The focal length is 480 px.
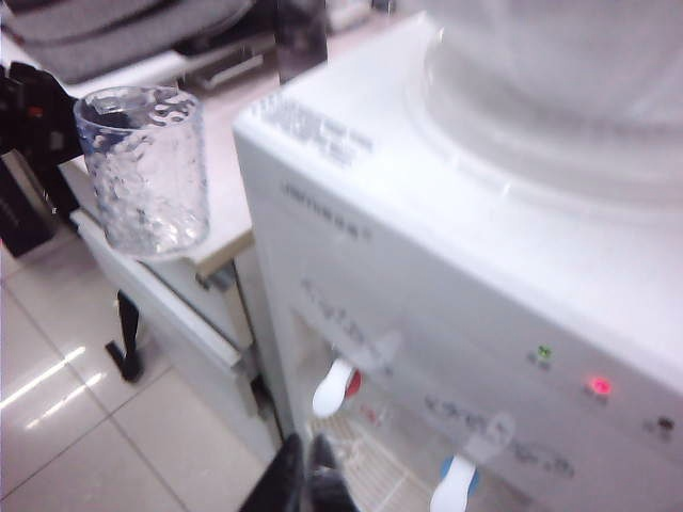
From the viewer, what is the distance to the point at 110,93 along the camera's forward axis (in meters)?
0.346

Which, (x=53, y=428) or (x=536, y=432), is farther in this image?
(x=53, y=428)

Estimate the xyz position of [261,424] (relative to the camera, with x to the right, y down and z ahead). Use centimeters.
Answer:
(-13.6, 27.0, 77.4)

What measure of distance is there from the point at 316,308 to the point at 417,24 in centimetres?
21.9

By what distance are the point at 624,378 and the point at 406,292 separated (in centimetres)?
10.2

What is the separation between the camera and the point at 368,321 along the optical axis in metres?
0.291

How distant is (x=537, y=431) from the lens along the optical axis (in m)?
0.235

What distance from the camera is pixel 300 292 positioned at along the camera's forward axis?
0.341 meters

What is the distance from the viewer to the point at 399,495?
1.647 ft

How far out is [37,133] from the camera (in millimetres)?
306

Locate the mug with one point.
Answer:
(144, 171)

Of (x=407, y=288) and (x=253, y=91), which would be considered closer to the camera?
(x=407, y=288)

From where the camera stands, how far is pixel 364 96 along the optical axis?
0.291 meters

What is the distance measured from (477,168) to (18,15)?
774 millimetres

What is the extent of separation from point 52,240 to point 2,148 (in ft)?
4.766

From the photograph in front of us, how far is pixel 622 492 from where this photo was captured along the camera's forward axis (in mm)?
218

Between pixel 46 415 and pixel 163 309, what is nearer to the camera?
pixel 163 309

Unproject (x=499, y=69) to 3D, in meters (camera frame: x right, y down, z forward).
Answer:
(0.066, -0.080, 0.211)
